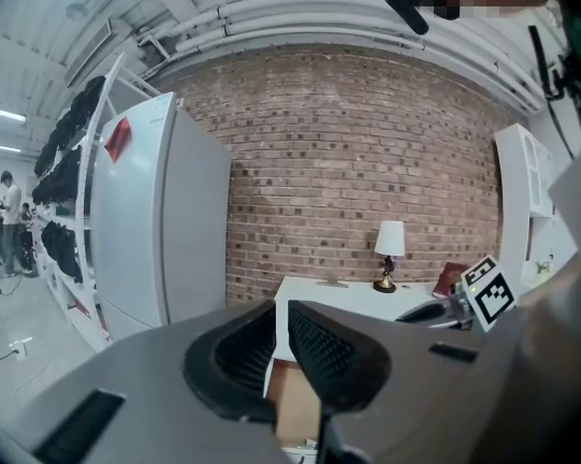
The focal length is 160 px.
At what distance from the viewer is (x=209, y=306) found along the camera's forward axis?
31.20 inches

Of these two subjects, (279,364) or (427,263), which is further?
(427,263)

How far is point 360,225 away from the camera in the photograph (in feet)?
3.045

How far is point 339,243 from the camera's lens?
951 mm

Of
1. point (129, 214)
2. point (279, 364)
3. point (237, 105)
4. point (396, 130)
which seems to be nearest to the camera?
point (129, 214)

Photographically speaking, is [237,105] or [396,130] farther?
[237,105]

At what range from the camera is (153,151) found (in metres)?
0.377

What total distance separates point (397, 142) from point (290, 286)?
3.634 ft

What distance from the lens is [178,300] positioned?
0.547 metres

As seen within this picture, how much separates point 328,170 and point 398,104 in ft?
2.423

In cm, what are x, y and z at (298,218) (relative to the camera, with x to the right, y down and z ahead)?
(4.6, -8.0, 96.4)

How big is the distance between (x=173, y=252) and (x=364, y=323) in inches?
25.61

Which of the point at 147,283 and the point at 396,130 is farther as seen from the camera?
the point at 396,130

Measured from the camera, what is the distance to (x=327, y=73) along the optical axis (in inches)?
33.04

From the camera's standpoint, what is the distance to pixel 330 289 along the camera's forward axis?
0.851m

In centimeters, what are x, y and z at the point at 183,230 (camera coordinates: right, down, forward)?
(-42.3, -0.1, 56.1)

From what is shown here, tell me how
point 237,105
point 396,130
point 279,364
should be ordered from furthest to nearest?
point 237,105, point 396,130, point 279,364

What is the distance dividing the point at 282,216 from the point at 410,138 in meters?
1.001

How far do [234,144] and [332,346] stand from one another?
117.1cm

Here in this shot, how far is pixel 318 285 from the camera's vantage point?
89.7cm

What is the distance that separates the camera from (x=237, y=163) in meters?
0.970

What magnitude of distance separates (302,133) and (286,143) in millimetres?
121

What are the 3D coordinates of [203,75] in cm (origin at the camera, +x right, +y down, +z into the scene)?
(-75.2, -137.1, 92.8)
